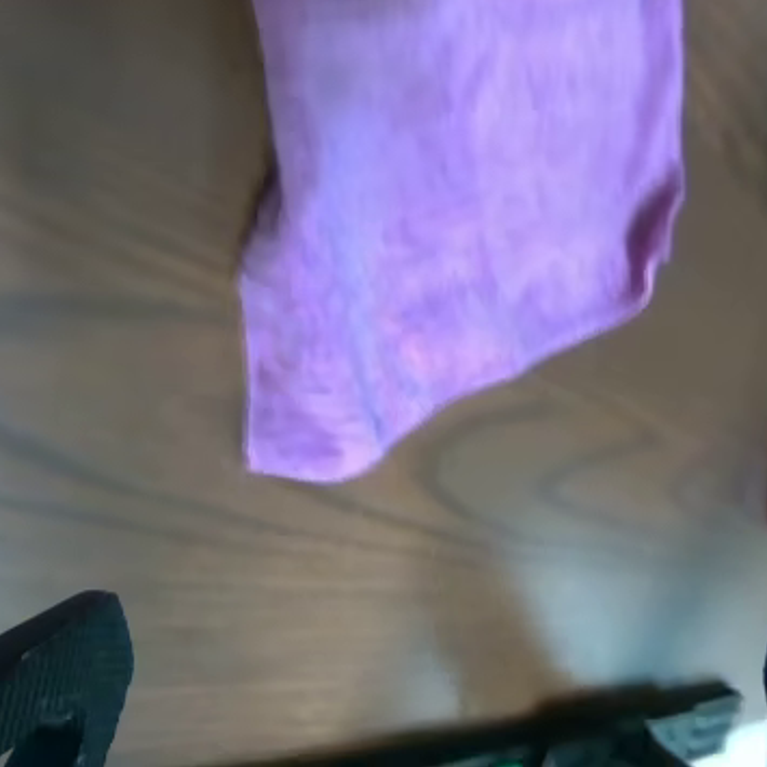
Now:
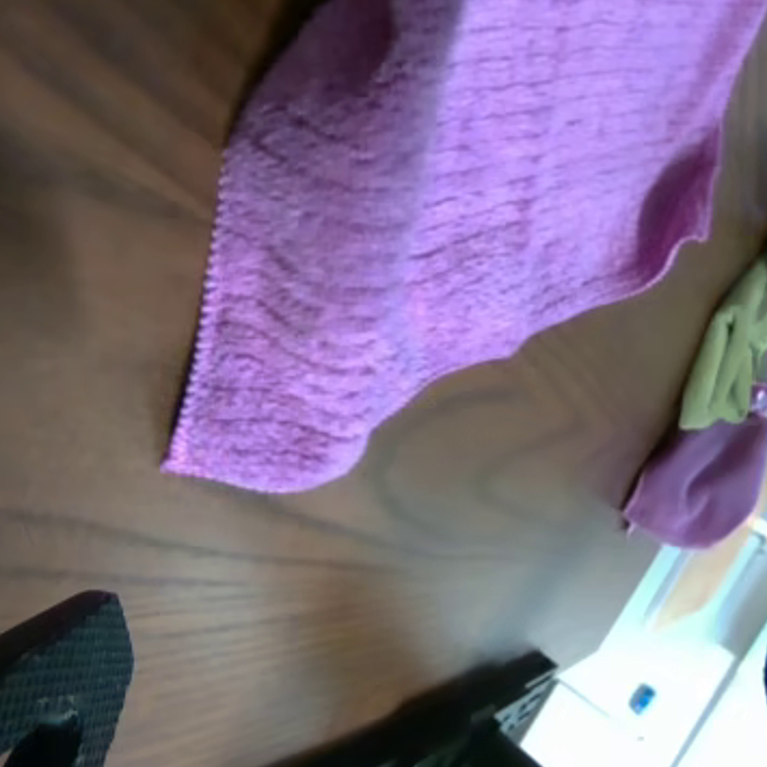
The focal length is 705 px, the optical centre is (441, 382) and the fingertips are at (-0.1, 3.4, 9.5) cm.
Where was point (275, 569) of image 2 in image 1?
[357, 551]
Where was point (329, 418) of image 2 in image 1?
[335, 423]
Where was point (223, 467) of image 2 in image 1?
[281, 464]
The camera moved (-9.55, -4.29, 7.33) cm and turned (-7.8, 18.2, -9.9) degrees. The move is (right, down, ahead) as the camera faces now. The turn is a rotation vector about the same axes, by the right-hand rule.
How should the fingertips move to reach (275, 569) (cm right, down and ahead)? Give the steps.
Match in image 1: (357, 551)
Lens distortion: small
Without the rotation = (357, 551) rotated by (7.8, -18.2, 9.9) degrees = (95, 425)
Disparity in x = 95 - 275 = -180 px
Pixels from centre = 95 - 441 = -346 px
Depth = (focal length × move right - pixels from centre × move ahead) / disparity = (705 × (-9.55) - (-346) × 7.33) / (-180) = (-6732.75 - (-2536.18)) / (-180) = -4196.57 / (-180) = 23.3 cm
Right of the camera = (x - centre x) × depth / focal length = (275 - 441) × 23.3 / 705 = -5.5 cm
Down from the camera = (y - centre y) × depth / focal length = (569 - 382) × 23.3 / 705 = 6.2 cm
From the fingertips = (right, down, depth) - fingertips = (-5.5, 6.2, 23.3) - (-0.1, 3.4, 9.5) = (-5.4, 2.8, 13.8) cm
Would closing now pinch that exact spot? no
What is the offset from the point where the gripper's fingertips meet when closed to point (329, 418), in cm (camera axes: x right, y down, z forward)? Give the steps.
Match in image 1: (335, 423)
Lens distortion: small
Without the rotation = (335, 423) rotated by (7.8, -18.2, 9.9) degrees = (88, 284)
Disparity in x = 88 - 329 = -241 px
Pixels from centre = 88 - 441 = -353 px
Depth = (focal length × move right - pixels from centre × move ahead) / disparity = (705 × (-9.55) - (-353) × 7.33) / (-241) = (-6732.75 - (-2587.49)) / (-241) = -4145.26 / (-241) = 17.2 cm
Right of the camera = (x - centre x) × depth / focal length = (329 - 441) × 17.2 / 705 = -2.7 cm
Down from the camera = (y - centre y) × depth / focal length = (418 - 382) × 17.2 / 705 = 0.9 cm
From the fingertips = (right, down, depth) - fingertips = (-2.7, 0.9, 17.2) - (-0.1, 3.4, 9.5) = (-2.6, -2.5, 7.7) cm
Would closing now pinch that exact spot? no
